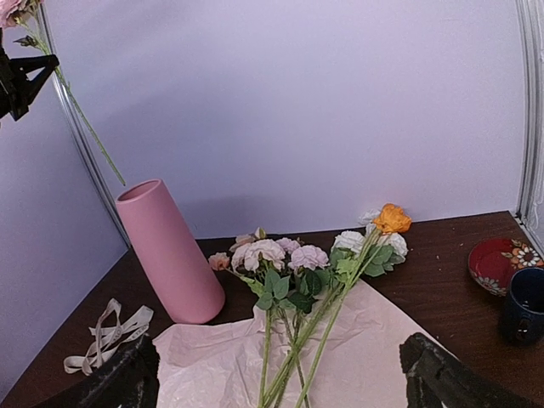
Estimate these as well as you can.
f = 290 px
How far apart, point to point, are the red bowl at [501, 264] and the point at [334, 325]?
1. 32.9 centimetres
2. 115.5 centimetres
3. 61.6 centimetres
1.
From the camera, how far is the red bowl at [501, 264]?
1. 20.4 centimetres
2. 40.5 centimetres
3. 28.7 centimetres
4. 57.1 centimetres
2.
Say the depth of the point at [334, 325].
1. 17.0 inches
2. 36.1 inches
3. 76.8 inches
1.
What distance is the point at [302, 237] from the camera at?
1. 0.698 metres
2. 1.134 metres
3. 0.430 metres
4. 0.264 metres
1.
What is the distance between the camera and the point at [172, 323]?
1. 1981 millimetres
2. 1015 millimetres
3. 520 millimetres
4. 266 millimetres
3.
